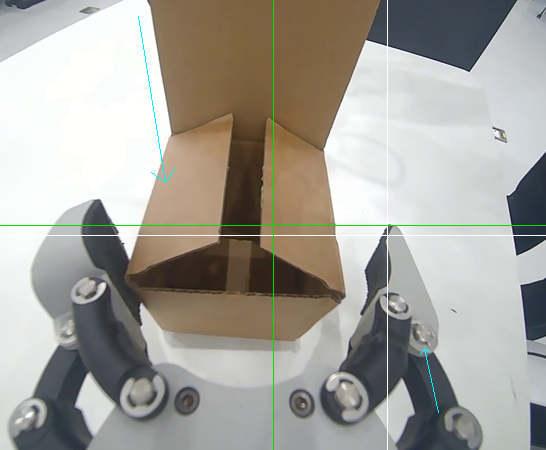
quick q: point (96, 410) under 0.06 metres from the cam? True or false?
False.

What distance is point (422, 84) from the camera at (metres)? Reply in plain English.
The z-distance from the camera to point (422, 84) is 0.367 metres.

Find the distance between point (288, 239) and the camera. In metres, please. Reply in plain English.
Measured from the camera, point (288, 239) is 0.097 metres away.

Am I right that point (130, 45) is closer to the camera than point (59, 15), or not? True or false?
True.

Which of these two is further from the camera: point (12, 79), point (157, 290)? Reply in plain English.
Between point (12, 79) and point (157, 290), the more distant from the lens is point (12, 79).

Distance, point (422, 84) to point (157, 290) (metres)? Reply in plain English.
Going straight from point (422, 84) to point (157, 290) covers 0.421 metres.

